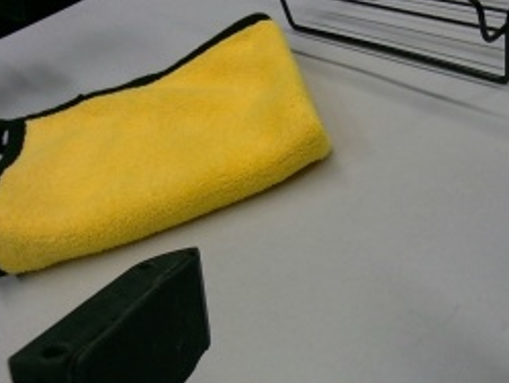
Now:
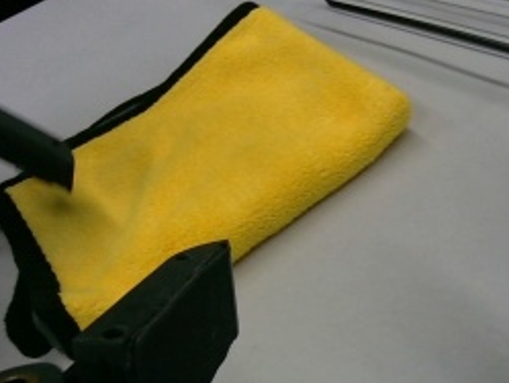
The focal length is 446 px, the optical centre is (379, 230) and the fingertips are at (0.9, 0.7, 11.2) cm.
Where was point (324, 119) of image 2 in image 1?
[251, 132]
